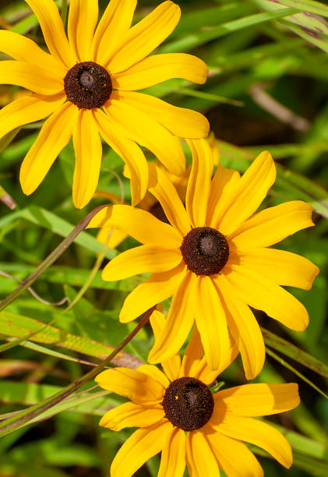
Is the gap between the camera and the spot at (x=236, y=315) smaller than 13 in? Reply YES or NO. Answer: YES
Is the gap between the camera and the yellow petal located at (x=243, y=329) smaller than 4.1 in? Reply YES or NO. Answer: NO
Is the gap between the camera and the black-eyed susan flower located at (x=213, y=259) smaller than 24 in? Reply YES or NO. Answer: YES
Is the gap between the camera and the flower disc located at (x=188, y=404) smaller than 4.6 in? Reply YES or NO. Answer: NO
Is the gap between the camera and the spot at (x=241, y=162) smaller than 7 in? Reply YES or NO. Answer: NO
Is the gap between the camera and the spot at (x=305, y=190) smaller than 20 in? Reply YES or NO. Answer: YES
